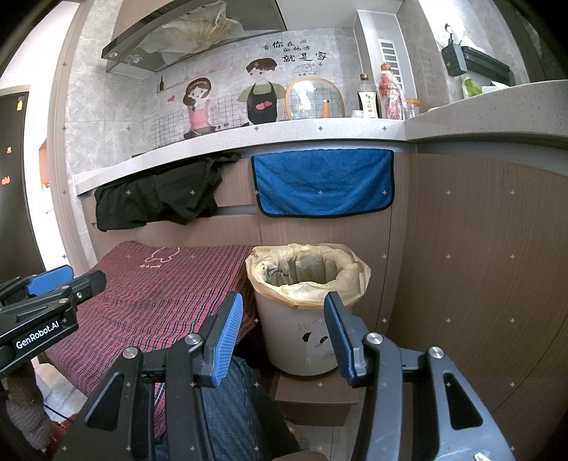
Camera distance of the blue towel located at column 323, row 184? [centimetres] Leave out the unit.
52.5
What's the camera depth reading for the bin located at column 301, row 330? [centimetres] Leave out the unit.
41.2
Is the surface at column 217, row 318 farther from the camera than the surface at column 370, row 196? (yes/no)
no
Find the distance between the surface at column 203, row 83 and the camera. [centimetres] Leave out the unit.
96.3
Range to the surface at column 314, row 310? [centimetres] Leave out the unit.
38.8
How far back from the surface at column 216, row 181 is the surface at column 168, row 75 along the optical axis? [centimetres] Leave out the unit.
40.5
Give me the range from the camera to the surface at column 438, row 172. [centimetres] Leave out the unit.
33.7
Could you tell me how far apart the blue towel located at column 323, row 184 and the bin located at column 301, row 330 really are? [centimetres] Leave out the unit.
34.3
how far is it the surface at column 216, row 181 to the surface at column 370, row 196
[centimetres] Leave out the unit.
39.9
